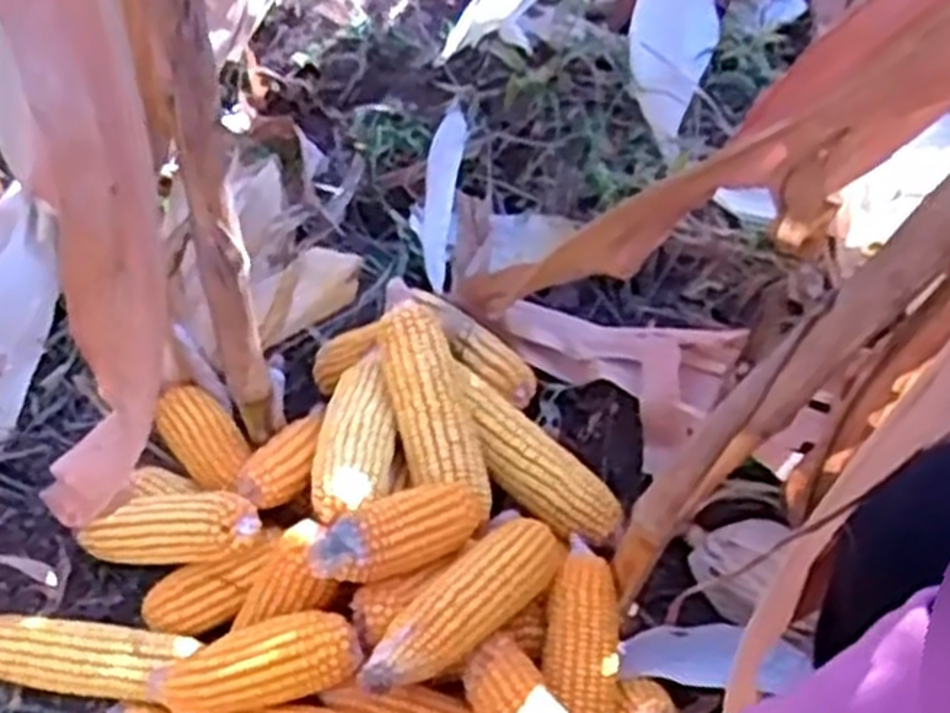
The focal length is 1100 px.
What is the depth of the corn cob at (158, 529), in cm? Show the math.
Endpoints: (76, 537), (262, 525)
Physical size ≈ 13.3 cm
Size in pixels = √((262 - 76)² + (537 - 525)²) = 186 px
Distance = focal length × physical size / size in pixels = 1100 × 13.3 / 186 = 78.7 cm
